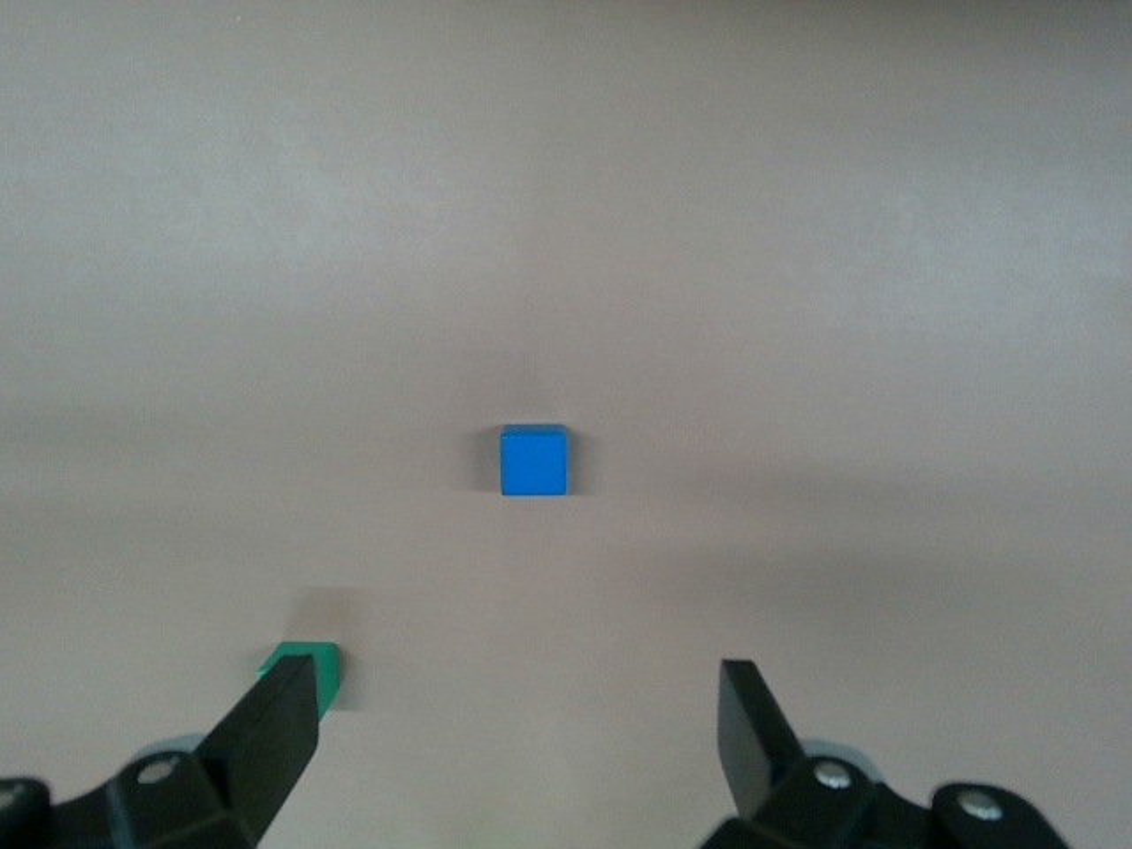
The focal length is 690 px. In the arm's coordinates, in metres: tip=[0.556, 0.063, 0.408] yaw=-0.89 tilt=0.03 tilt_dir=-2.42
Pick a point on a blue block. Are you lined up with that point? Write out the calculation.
Blue block: pixel (533, 450)
Where the gripper would land: (551, 434)
Gap right in the picture ~ -0.014 m
Gap up in the picture ~ -0.012 m
Picture right, in the arm's axes = (cos(yaw), sin(yaw)) = (cos(-0.89), sin(-0.89)) = (0.629, -0.777)
Picture up, in the arm's axes = (-sin(yaw), cos(yaw)) = (0.777, 0.629)
Move = gap right * picture right + gap up * picture up = -0.014 * (0.629, -0.777) + (-0.012) * (0.777, 0.629) = (-0.018, 0.003) m
New position = tip + move = (0.556, 0.063) + (-0.018, 0.003) = (0.538, 0.066) m
Length of the move = sqrt((-0.018)**2 + 0.003**2) = 0.018 m
Lined up (within 0.02 m)? 0.018 < 0.02, so yes
